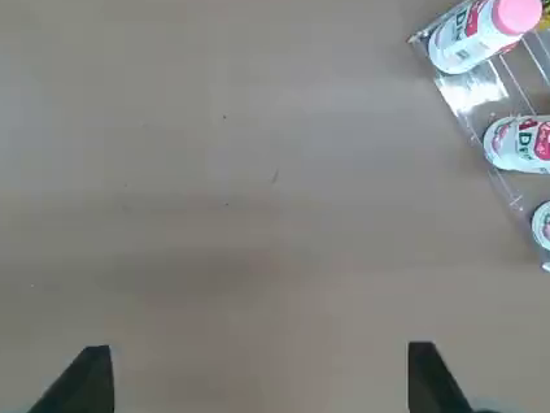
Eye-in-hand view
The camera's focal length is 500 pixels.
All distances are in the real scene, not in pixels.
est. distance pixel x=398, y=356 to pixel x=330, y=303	11.7 cm.
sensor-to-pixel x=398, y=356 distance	67.4 cm.
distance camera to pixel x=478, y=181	64.0 cm.
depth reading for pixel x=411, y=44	61.9 cm.
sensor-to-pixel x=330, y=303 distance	66.8 cm.
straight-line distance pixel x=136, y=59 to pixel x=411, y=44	35.0 cm.
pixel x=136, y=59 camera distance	63.4 cm.
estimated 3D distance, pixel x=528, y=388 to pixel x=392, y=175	34.0 cm.
